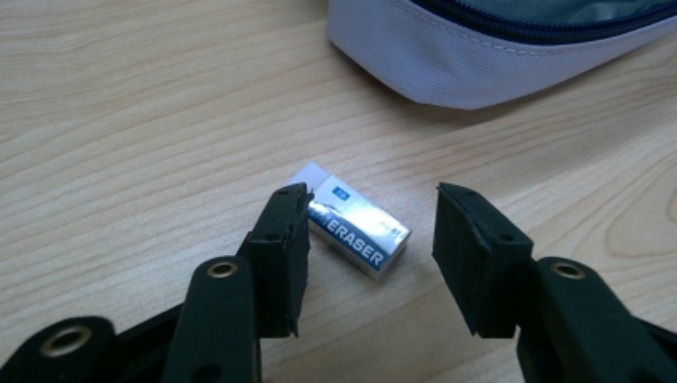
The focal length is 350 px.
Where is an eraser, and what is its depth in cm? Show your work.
Pixel: (352, 230)
Endpoints: (293, 177), (395, 256)
Size in pixels = √((395 - 293)² + (256 - 177)²) = 129 px
Actual size ≈ 4.3 cm
Distance from the camera = focal length · actual size / size in pixels = 350 · 4.3 / 129 = 11.7 cm
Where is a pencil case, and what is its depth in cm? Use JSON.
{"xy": [494, 48], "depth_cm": 10.5}
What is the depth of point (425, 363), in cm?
9.9
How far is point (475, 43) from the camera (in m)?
0.106
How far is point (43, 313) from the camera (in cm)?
10.5
